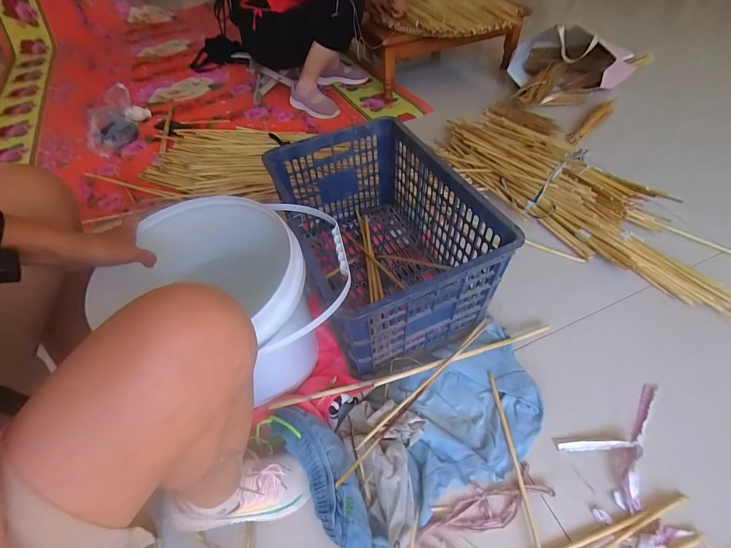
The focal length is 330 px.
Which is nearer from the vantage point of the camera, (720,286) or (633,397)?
(633,397)

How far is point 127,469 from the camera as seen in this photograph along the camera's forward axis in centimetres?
22.6

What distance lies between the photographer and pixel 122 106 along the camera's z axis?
1.35 meters

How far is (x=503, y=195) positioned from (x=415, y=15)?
866mm

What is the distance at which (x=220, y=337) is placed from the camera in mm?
251

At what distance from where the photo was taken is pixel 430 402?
66.1 cm

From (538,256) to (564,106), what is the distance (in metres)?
0.88

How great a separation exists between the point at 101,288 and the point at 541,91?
1517mm

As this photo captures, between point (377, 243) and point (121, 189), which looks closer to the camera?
point (377, 243)

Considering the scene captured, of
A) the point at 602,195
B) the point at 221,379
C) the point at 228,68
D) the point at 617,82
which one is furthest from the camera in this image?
the point at 228,68

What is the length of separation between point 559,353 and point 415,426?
378mm

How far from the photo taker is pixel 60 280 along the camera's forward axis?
0.46m

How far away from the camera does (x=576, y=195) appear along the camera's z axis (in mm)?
896

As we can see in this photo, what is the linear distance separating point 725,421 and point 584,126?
96.5 cm

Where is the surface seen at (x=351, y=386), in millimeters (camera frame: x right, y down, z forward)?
(-27, 218, 638)

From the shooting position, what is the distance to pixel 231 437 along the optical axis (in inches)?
12.29

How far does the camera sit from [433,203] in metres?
0.77

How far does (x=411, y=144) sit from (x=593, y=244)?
1.785 ft

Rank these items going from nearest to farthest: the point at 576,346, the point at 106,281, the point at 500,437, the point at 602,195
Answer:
the point at 106,281 < the point at 500,437 < the point at 576,346 < the point at 602,195

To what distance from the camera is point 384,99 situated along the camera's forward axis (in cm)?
146.2

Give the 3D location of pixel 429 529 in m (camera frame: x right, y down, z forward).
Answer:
(0.106, 0.421, 0.544)

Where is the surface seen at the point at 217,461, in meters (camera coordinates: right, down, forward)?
(-0.142, 0.181, 0.319)
